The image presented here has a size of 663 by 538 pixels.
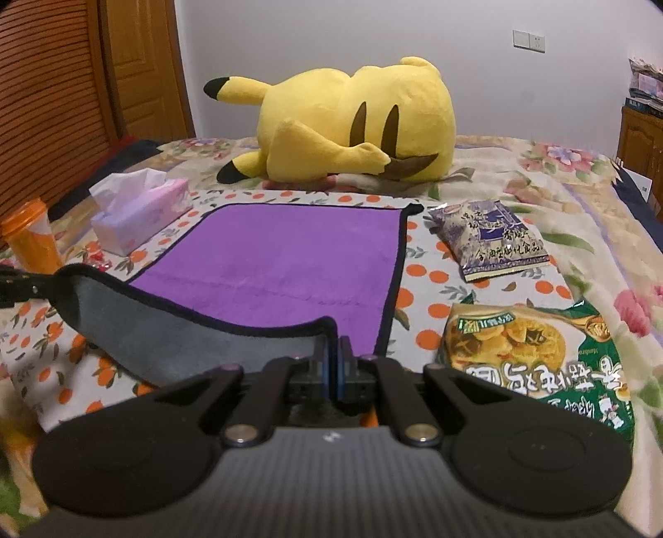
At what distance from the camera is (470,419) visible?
5.7 cm

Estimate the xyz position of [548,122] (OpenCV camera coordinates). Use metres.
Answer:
(1.098, -0.757, 1.145)

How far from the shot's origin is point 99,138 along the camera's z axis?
71.3 centimetres

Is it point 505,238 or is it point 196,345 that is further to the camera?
point 505,238

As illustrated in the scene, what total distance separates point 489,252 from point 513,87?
1411 millimetres

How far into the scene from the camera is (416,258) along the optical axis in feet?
1.054

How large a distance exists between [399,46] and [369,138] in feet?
3.778

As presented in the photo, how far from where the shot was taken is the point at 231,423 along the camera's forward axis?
0.058 m

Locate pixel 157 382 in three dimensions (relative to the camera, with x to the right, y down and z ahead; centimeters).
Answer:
(-12.4, 7.9, 18.0)

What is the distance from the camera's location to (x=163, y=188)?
427 millimetres

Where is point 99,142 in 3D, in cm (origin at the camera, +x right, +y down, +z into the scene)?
(-76.1, -41.8, 71.8)

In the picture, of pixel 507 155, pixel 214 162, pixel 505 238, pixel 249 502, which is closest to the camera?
pixel 249 502

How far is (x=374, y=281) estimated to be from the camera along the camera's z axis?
0.950 feet

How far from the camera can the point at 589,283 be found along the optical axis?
10.60 inches

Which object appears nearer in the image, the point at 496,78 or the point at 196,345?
the point at 196,345

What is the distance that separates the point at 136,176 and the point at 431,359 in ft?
1.541

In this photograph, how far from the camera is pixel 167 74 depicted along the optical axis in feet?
4.563

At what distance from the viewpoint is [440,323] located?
0.795 ft

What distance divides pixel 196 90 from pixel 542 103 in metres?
2.038

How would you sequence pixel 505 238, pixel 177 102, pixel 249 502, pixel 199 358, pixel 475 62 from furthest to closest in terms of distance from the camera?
1. pixel 177 102
2. pixel 475 62
3. pixel 505 238
4. pixel 199 358
5. pixel 249 502

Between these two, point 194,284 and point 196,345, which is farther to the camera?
point 194,284

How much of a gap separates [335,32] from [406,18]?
1.220ft

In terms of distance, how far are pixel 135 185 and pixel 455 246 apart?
0.461 m
